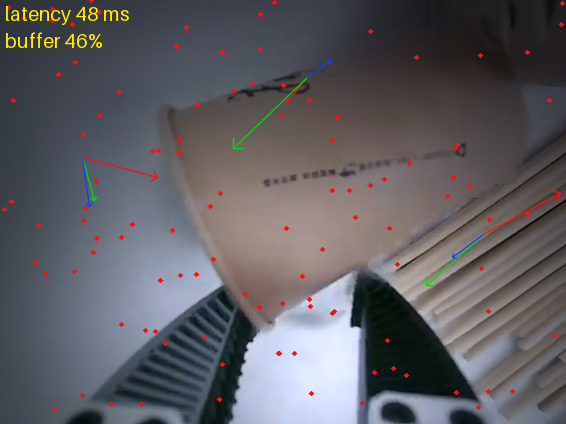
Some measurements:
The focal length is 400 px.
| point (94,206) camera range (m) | 0.18 |
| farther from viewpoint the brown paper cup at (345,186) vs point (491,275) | point (491,275) |
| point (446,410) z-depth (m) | 0.07 |
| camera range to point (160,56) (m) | 0.16 |
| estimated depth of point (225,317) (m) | 0.11 |
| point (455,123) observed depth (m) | 0.11 |
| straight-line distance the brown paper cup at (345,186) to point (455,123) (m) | 0.04 |
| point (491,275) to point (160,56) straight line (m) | 0.16 |
